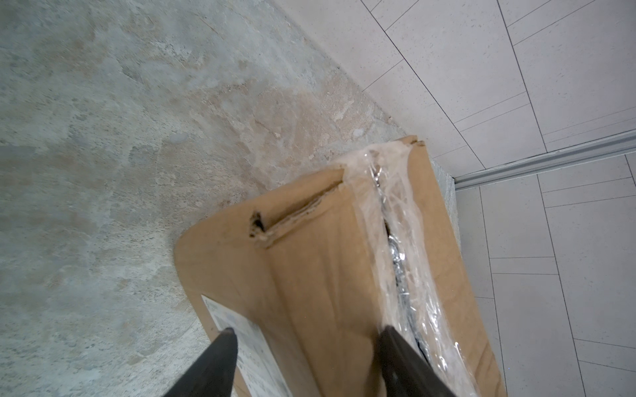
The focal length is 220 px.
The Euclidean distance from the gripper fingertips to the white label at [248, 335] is 2.6cm.
